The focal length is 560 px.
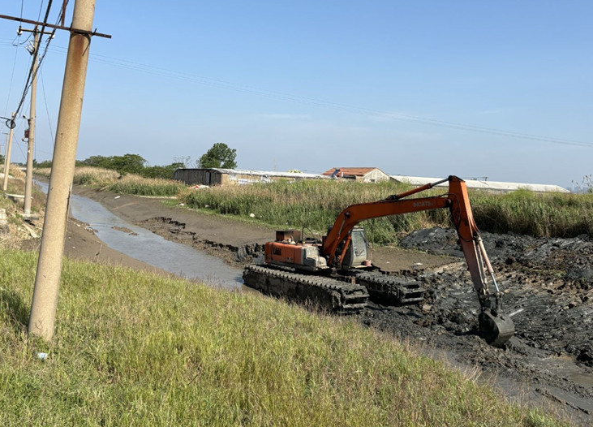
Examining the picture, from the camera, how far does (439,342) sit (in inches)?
405

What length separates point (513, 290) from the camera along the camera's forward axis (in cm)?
1412

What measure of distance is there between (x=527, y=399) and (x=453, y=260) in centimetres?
1191

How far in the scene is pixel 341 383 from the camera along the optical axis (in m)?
6.01

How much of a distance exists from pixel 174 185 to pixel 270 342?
49911mm

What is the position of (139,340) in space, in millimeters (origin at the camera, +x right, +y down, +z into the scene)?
(-1833, 1480, 6500)

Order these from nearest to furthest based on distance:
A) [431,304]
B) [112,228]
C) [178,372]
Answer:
[178,372] < [431,304] < [112,228]

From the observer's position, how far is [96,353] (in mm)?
6163

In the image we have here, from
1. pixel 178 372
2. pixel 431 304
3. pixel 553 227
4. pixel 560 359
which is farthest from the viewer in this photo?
pixel 553 227

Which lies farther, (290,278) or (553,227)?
(553,227)

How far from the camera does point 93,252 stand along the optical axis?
19884 mm

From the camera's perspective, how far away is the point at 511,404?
589 cm

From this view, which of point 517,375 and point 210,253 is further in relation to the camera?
point 210,253

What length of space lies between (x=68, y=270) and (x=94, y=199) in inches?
2103

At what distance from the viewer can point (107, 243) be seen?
84.5ft

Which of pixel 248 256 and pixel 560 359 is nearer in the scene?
pixel 560 359

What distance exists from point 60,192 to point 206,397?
2.96 metres

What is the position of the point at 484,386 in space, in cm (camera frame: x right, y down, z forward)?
(220, 201, 642)

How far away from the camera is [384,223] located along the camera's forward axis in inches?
946

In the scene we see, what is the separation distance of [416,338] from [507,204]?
13.3 meters

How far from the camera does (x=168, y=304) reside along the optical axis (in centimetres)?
901

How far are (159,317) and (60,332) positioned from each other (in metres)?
1.43

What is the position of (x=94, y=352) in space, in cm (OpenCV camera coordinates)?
(-224, 154, 618)
